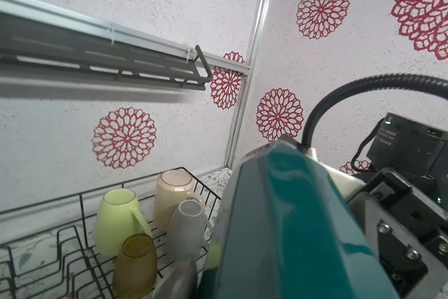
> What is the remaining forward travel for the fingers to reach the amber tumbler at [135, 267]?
roughly 6.3 in
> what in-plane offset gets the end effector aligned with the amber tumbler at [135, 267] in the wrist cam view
7.1 in left; 9.0 in down
